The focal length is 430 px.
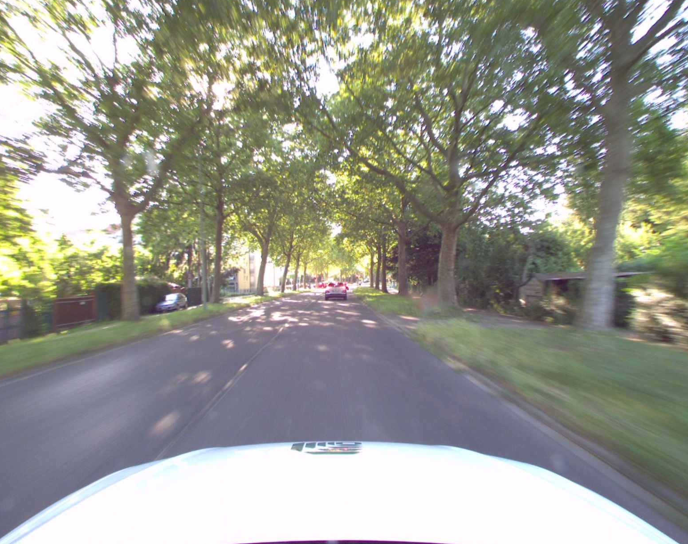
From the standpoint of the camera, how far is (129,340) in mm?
11426

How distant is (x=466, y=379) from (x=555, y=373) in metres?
1.38

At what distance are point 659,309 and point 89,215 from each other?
886 inches

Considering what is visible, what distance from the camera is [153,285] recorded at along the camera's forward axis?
108 ft

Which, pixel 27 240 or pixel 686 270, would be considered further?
pixel 27 240

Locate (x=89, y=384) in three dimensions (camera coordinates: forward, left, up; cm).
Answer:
(670, 412, -178)

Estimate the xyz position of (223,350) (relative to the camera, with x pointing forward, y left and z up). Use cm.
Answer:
(1010, 291, -185)

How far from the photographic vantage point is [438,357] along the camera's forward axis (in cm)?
865

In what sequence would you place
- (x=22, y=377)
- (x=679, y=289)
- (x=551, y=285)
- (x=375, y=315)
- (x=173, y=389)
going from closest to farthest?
(x=173, y=389)
(x=22, y=377)
(x=679, y=289)
(x=375, y=315)
(x=551, y=285)

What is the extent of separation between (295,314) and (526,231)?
1629 cm

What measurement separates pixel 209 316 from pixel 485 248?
23.4m

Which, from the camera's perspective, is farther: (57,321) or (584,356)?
(57,321)

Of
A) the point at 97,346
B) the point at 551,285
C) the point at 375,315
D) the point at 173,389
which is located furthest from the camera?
the point at 551,285

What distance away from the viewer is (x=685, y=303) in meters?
13.2

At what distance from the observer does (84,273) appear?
28063 millimetres

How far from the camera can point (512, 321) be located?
23.2 m

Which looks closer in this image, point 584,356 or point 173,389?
point 173,389

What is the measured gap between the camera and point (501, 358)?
7.52 metres

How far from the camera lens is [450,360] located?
27.5 ft

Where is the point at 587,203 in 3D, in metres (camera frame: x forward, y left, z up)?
(54.24, -29.18, 8.12)

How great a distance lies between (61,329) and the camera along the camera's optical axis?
22.1 metres

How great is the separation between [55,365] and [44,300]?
49.0ft

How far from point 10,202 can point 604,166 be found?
17177 millimetres
